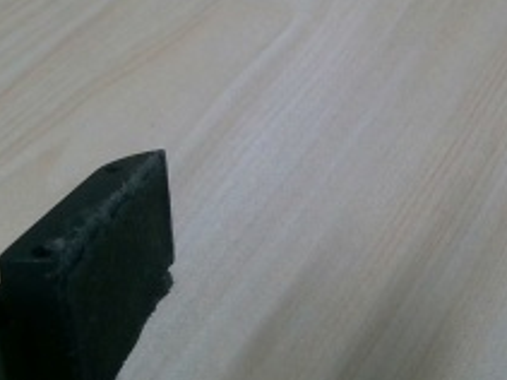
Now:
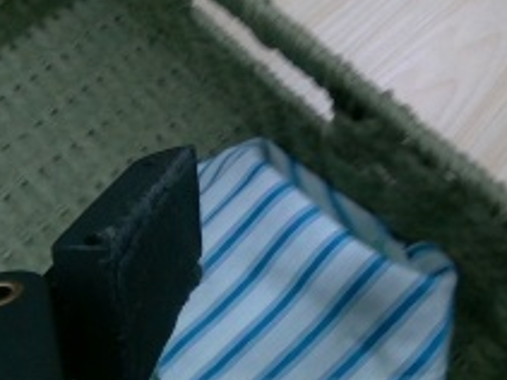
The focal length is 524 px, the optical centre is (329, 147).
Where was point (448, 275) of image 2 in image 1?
out of view
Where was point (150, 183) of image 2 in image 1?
on the gripper
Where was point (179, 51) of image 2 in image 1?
out of view
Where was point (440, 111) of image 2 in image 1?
out of view
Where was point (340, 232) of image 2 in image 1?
out of view
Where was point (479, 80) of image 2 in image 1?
hidden
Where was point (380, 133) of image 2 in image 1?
moved
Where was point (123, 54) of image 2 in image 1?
out of view
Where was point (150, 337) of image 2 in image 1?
on the gripper
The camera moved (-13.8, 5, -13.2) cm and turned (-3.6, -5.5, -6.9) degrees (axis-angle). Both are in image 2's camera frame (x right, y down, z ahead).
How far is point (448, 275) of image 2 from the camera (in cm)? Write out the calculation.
Same point in image 1: out of view, so can't triangulate
Estimated depth ~ 15.6 cm
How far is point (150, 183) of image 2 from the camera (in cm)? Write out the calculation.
Same point in image 1: it moves with the camera, so can't triangulate
Estimated depth ~ 8.3 cm
